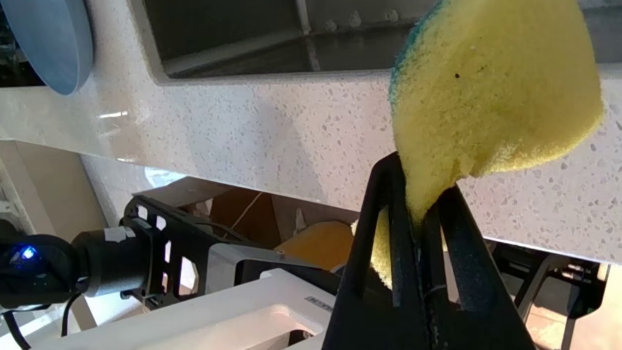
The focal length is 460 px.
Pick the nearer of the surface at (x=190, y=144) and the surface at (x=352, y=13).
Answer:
That's the surface at (x=190, y=144).
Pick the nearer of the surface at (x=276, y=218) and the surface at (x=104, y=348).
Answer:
That's the surface at (x=104, y=348).
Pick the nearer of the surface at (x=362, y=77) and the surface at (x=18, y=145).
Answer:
That's the surface at (x=362, y=77).
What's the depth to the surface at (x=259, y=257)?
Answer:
Close to 533 millimeters.
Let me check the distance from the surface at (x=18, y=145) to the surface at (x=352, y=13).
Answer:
They're about 967 millimeters apart.
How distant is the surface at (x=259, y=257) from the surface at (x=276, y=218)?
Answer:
roughly 1501 millimeters
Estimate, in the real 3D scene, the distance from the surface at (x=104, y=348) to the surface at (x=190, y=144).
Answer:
roughly 218 millimeters
